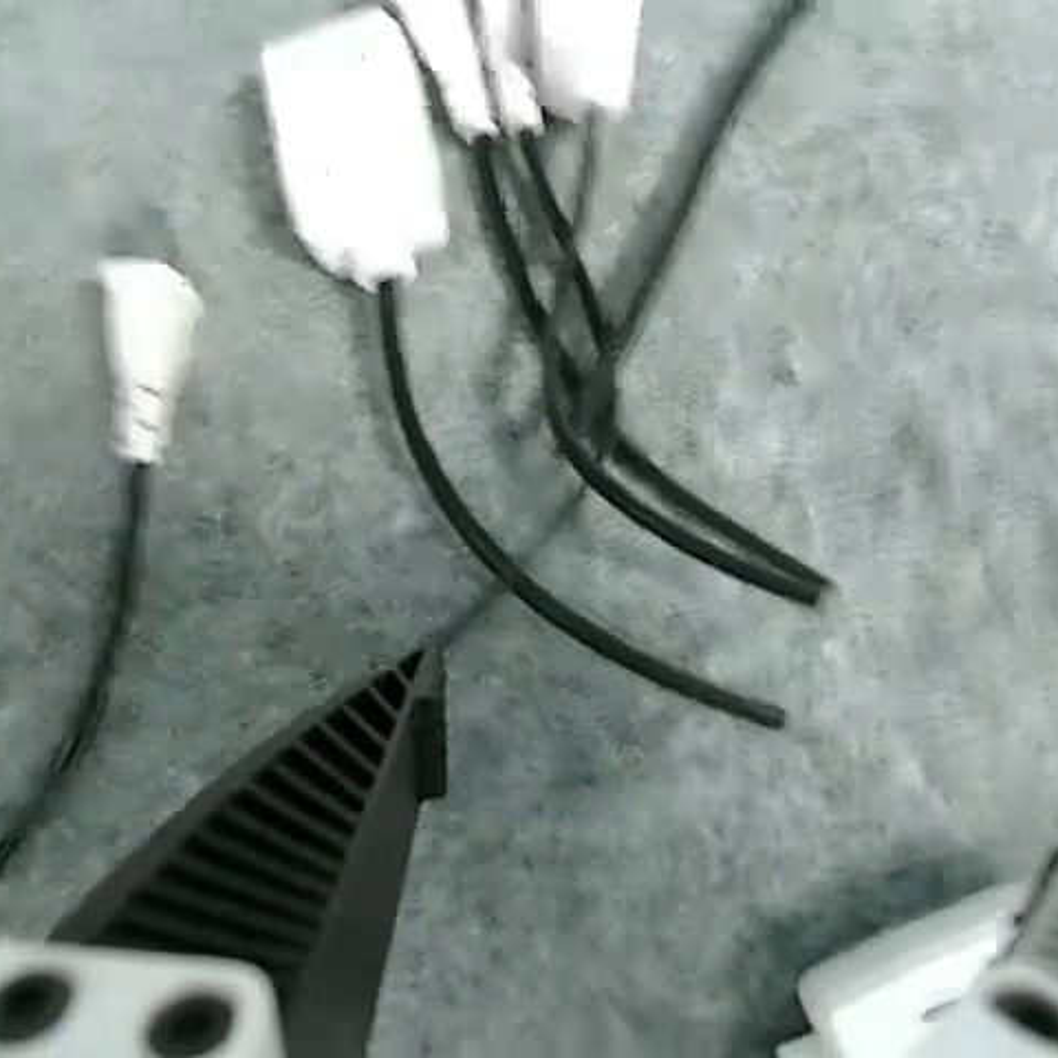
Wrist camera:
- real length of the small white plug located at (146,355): 1.4 inches
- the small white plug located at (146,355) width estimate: 0.7 inches
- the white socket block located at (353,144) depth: 7.8 inches
